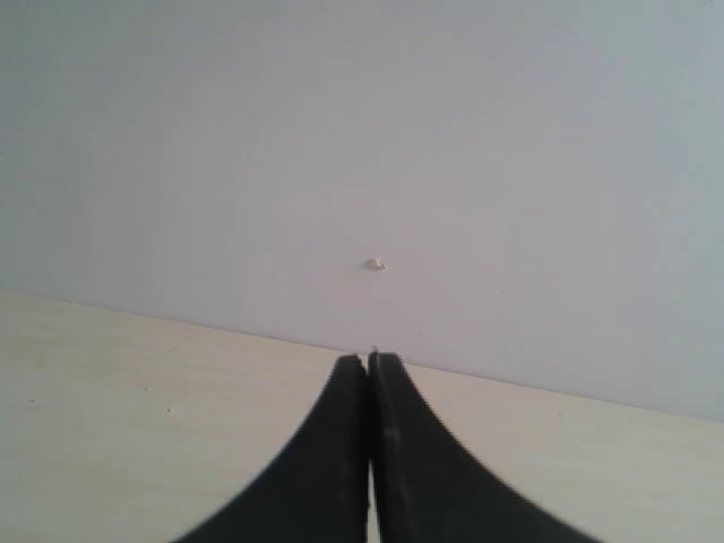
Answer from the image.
- Estimate the real-world distance between point column 629, row 72 and the plain grey wall at column 341, row 136. Measure in inches.
- 12.1 inches
- What depth would a depth sensor at the camera report for the plain grey wall at column 341, row 136 (inches)?
- 23.3 inches
- What distance is point column 629, row 72 from the camera at (inches)?
- 23.0 inches
- What's the length of the vector from point column 503, row 417 to point column 635, row 88 (inches)?
- 15.2 inches
- Report the depth value at point column 635, row 88. Measure in inches.
- 23.2 inches
- Could you estimate how far point column 503, row 417 is from the camera (inches)?
- 25.2 inches
- How far is point column 384, row 160 to point column 703, row 266 (inches)?
- 16.0 inches
